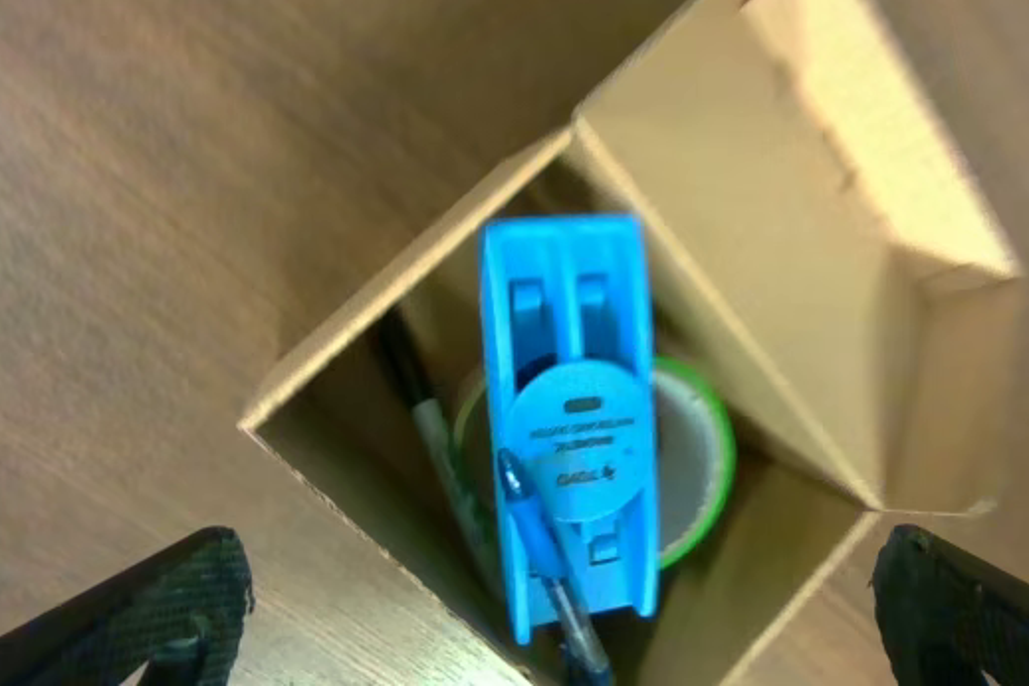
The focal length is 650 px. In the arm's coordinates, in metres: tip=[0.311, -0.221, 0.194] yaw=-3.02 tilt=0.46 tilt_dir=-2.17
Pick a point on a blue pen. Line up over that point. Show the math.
Blue pen: pixel (544, 554)
Where the gripper would land: (426, 354)
Offset right in the picture ≈ 0.026 m
Offset up in the picture ≈ -0.051 m
Picture right, in the arm's axes = (cos(yaw), sin(yaw)) = (cos(-3.02), sin(-3.02)) = (-0.993, -0.121)
Picture up, in the arm's axes = (-sin(yaw), cos(yaw)) = (0.121, -0.993)
Move = offset right × picture right + offset up × picture up = 0.026 × (-0.993, -0.121) + (-0.051) × (0.121, -0.993) = (-0.032, 0.047) m
New position = tip + move = (0.311, -0.221) + (-0.032, 0.047) = (0.279, -0.174) m
Length of the move = √((-0.032)² + 0.047²) = 0.057 m
Lined up to begin with (within 0.02 m)? 0.057 ≥ 0.02, so no
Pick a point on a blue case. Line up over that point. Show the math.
Blue case: pixel (566, 312)
Where the gripper would land: (426, 354)
Offset right in the picture ≈ 0.035 m
Offset up in the picture ≈ 0.027 m
Picture right, in the arm's axes = (cos(yaw), sin(yaw)) = (cos(-3.02), sin(-3.02)) = (-0.993, -0.121)
Picture up, in the arm's axes = (-sin(yaw), cos(yaw)) = (0.121, -0.993)
Move = offset right × picture right + offset up × picture up = 0.035 × (-0.993, -0.121) + 0.027 × (0.121, -0.993) = (-0.031, -0.031) m
New position = tip + move = (0.311, -0.221) + (-0.031, -0.031) = (0.280, -0.252) m
Length of the move = √((-0.031)² + (-0.031)²) = 0.044 m
Lined up to begin with (within 0.02 m)? 0.044 ≥ 0.02, so no
